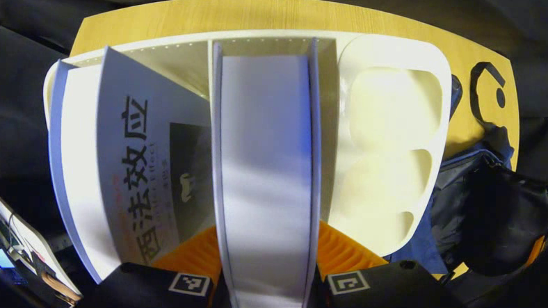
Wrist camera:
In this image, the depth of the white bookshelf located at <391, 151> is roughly 134 millimetres.
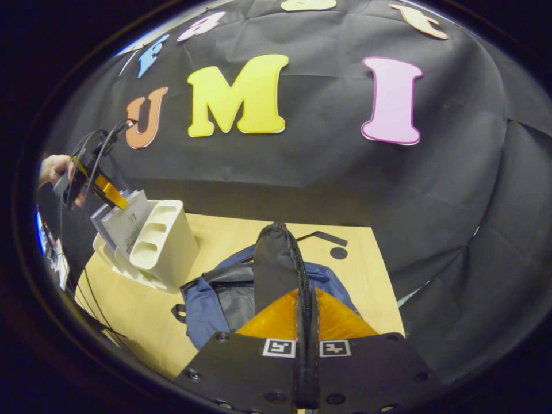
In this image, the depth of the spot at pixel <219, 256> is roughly 589 millimetres.
